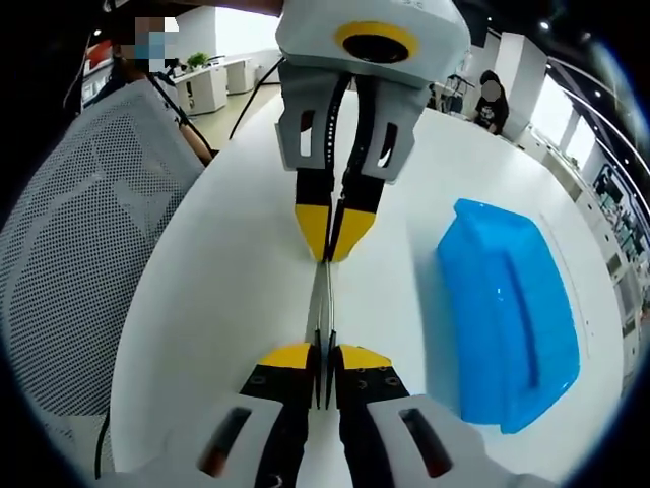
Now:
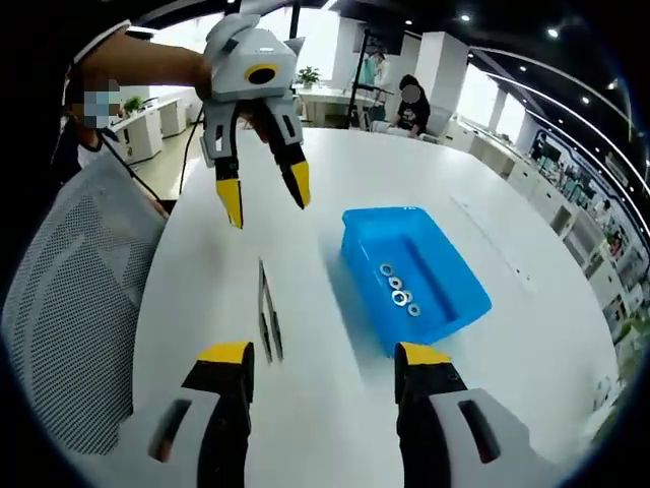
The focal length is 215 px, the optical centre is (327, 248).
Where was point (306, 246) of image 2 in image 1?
[391, 234]
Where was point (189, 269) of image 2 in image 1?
[218, 235]
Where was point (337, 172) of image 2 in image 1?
[428, 149]
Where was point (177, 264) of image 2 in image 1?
[204, 224]
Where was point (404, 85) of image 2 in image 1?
[485, 80]
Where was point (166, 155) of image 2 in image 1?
[229, 110]
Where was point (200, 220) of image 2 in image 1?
[249, 171]
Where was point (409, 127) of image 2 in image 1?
[486, 125]
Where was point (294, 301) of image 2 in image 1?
[364, 315]
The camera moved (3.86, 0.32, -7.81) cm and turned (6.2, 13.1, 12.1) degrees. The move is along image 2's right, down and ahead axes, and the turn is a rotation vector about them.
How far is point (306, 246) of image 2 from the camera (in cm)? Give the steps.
Same point in image 1: (391, 234)
Lens distortion: small
Corrected for the turn = (391, 234) rotated by (-6.2, -13.1, -12.1) degrees = (339, 250)
Disparity in x = 339 - 306 = 33 px
Pixels from centre = 339 - 327 = 12 px
Depth = (focal length · move right - pixels from centre · move ahead) / disparity = (215 · 3.86 - 12 · (-7.81)) / 33 = (829.9 - (-93.72)) / 33 = 923.62 / 33 = 28.0 cm
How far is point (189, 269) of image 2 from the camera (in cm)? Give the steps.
Same point in image 1: (218, 235)
Lens distortion: too large to triangulate
Estimated depth ≈ 22.2 cm
